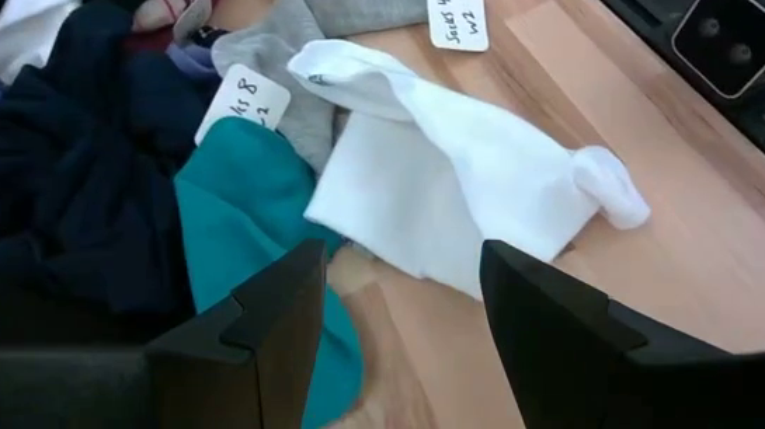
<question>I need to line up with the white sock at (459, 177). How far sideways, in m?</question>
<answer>right: 0.027 m</answer>
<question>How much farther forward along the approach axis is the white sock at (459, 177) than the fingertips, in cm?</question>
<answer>7.3 cm</answer>
